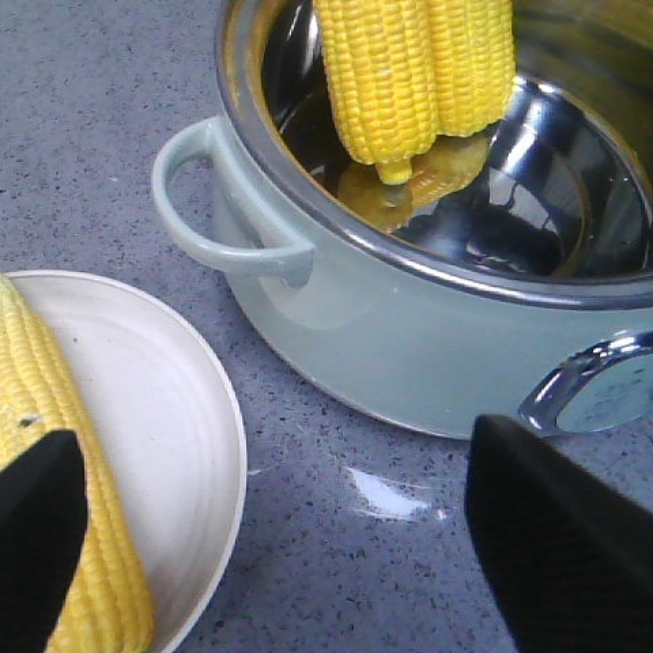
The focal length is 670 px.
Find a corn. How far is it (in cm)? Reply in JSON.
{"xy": [374, 40], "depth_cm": 28.9}
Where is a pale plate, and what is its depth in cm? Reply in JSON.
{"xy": [157, 388], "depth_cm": 32.3}
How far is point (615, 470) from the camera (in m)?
0.321
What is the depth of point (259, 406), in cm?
33.1
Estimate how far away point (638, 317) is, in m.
0.215
